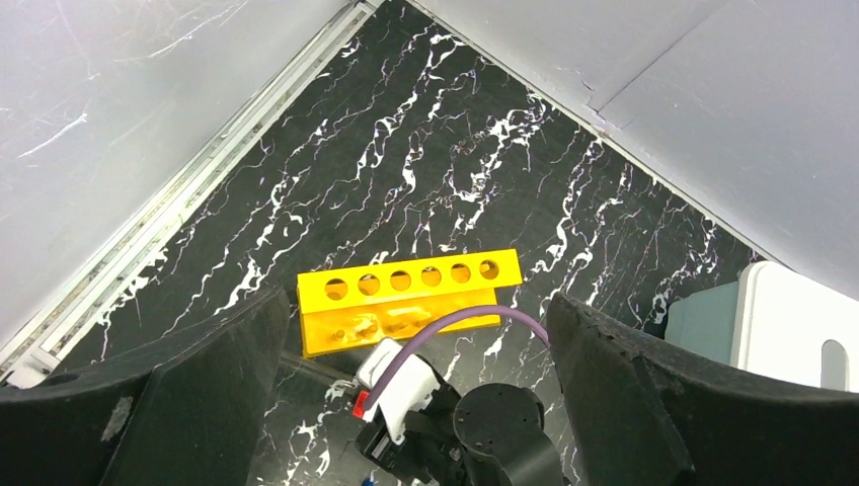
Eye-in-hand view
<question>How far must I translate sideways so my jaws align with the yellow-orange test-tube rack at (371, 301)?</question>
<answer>For the yellow-orange test-tube rack at (371, 301): 47 millimetres to the left.</answer>
